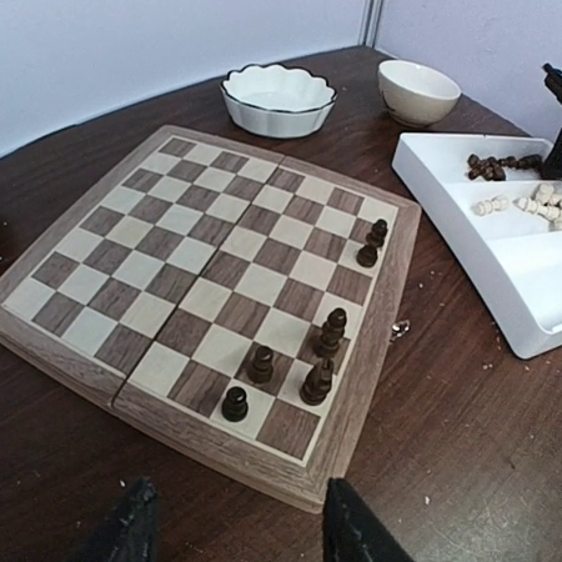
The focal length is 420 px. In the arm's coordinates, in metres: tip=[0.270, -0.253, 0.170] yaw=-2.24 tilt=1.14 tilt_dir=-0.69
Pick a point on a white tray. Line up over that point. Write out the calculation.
White tray: at (552, 286)
Where the gripper would land: (233, 549)
Gap right in the picture ≈ 0.319 m
Gap up in the picture ≈ 0.201 m
Picture right, in the arm's axes = (cos(yaw), sin(yaw)) = (cos(-2.24), sin(-2.24)) = (-0.620, -0.784)
Picture up, in the arm's axes = (-sin(yaw), cos(yaw)) = (0.784, -0.620)
Move = gap right × picture right + gap up × picture up = 0.319 × (-0.620, -0.784) + 0.201 × (0.784, -0.620) = (-0.040, -0.375) m
New position = tip + move = (0.270, -0.253) + (-0.040, -0.375) = (0.230, -0.628) m
Length of the move = √((-0.040)² + (-0.375)²) = 0.377 m
Lined up to begin with (within 0.02 m)? 0.377 ≥ 0.02, so no
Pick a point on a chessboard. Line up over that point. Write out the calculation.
Chessboard: at (199, 292)
Where the gripper would land: (233, 549)
Gap right in the picture ≈ -0.026 m
Gap up in the picture ≈ 0.167 m
Picture right, in the arm's axes = (cos(yaw), sin(yaw)) = (cos(-2.24), sin(-2.24)) = (-0.620, -0.784)
Picture up, in the arm's axes = (-sin(yaw), cos(yaw)) = (0.784, -0.620)
Move = gap right × picture right + gap up × picture up = -0.026 × (-0.620, -0.784) + 0.167 × (0.784, -0.620) = (0.147, -0.083) m
New position = tip + move = (0.270, -0.253) + (0.147, -0.083) = (0.417, -0.336) m
Length of the move = √(0.147² + (-0.083)²) = 0.169 m
Lined up to begin with (within 0.02 m)? 0.169 ≥ 0.02, so no
